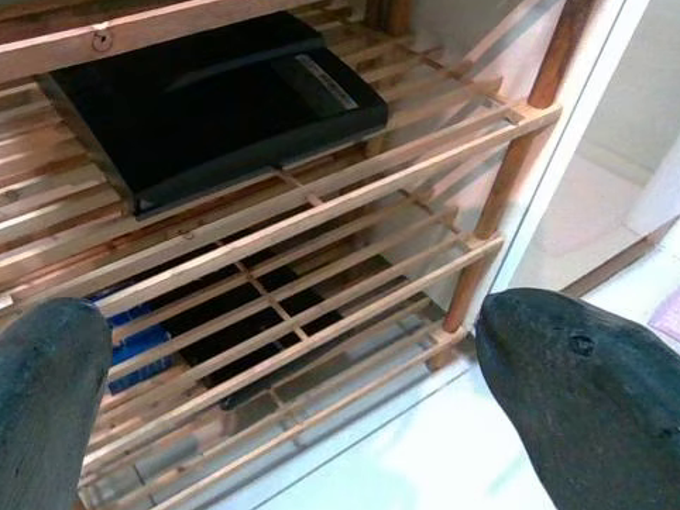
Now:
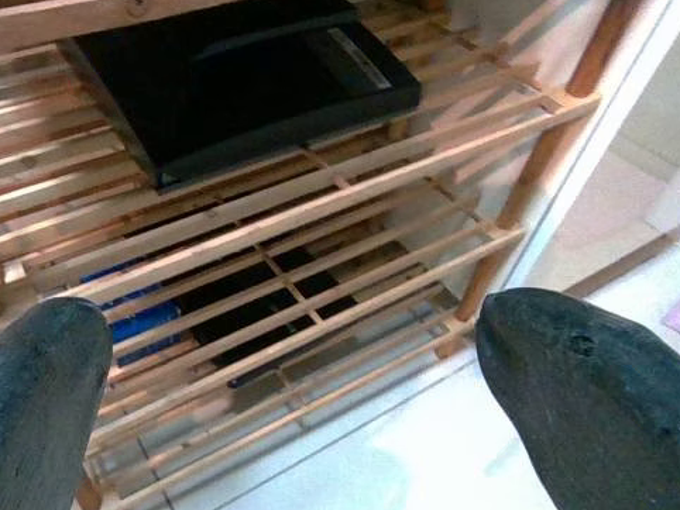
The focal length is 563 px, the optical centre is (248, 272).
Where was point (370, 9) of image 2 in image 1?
[337, 35]
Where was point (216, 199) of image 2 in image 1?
[195, 222]
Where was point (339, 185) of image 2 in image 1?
[313, 202]
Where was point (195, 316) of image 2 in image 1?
[184, 338]
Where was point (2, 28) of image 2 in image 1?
out of view
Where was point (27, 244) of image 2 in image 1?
[13, 274]
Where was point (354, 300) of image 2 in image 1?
[340, 315]
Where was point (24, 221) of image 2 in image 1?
[10, 253]
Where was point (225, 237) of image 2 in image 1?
[205, 257]
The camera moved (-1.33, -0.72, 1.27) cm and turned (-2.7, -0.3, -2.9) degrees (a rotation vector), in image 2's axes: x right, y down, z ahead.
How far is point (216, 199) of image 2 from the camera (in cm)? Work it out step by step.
Same point in image 1: (195, 222)
Lens distortion: small
Corrected for the turn = (195, 222) rotated by (2.7, 0.3, 2.9) degrees = (201, 193)
Disparity in x = 201 - 216 = -15 px
Pixels from centre = 201 - 248 = -47 px
Depth = (focal length × move right - pixels from centre × move ahead) / disparity = (563 × (-1.33) - (-47) × 1.27) / (-15) = (-748.79 - (-59.69)) / (-15) = -689.1 / (-15) = 45.9 cm
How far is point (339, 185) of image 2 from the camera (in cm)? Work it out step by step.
Same point in image 1: (313, 202)
Lens distortion: small
Corrected for the turn = (313, 202) rotated by (2.7, 0.3, 2.9) degrees = (321, 178)
Disparity in x = 321 - 339 = -18 px
Pixels from centre = 321 - 248 = 73 px
Depth = (focal length × move right - pixels from centre × move ahead) / disparity = (563 × (-1.33) - 73 × 1.27) / (-18) = (-748.79 - 92.71) / (-18) = -841.5 / (-18) = 46.8 cm
